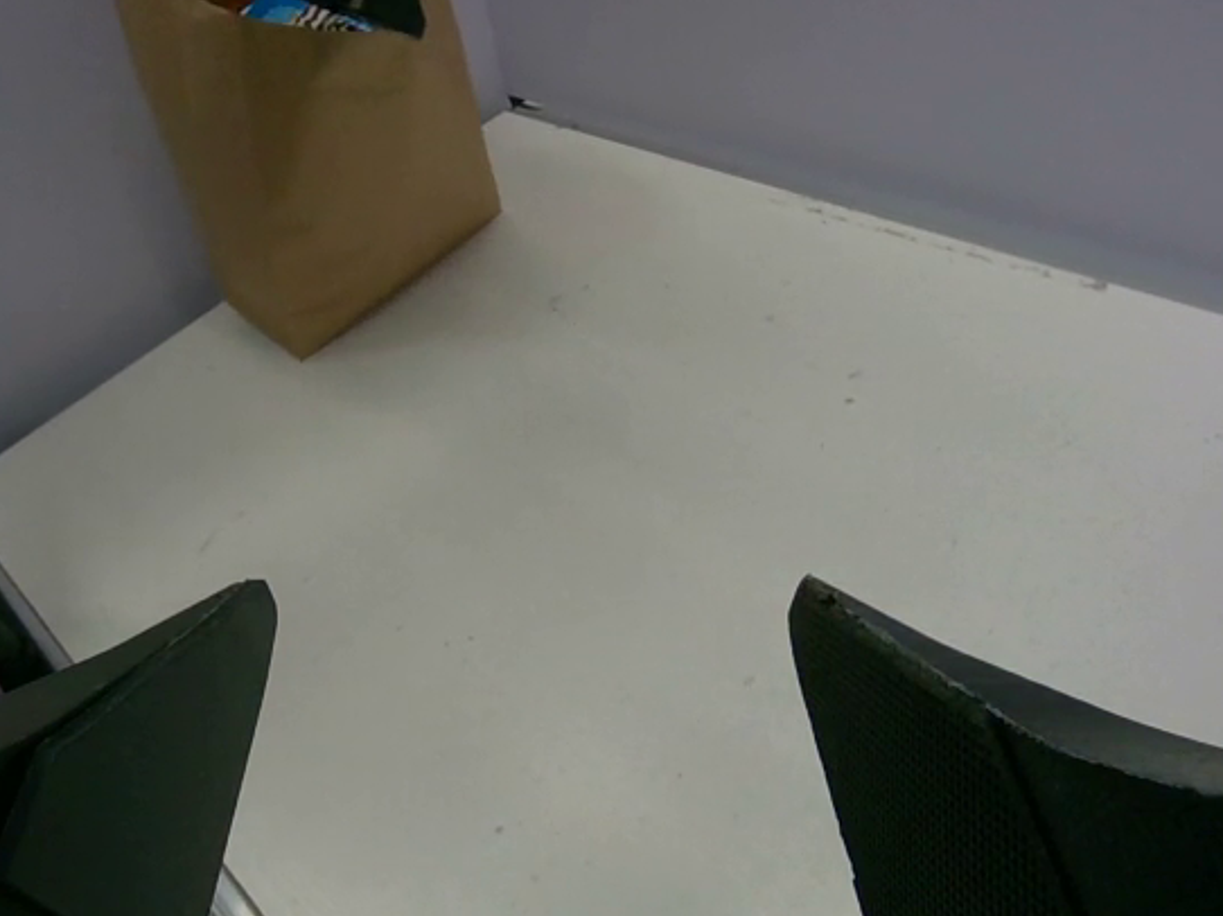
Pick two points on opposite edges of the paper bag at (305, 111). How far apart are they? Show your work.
Physical span ≈ 25.6 cm
Endpoints: (169, 153), (465, 63)
Span in the image = √((465 − 169)² + (153 − 63)²) = 309 px
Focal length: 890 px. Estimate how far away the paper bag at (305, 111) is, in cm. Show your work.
Distance from the camera = focal length × physical span ÷ span in the image = 890 × 25.6 ÷ 309 = 73.7 cm
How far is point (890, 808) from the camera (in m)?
0.107
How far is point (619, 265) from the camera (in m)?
0.782
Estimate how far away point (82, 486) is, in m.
0.726
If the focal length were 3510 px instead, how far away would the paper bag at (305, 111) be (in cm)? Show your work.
Distance from the camera = focal length × physical span ÷ span in the image = 3510 × 25.6 ÷ 309 = 290.8 cm
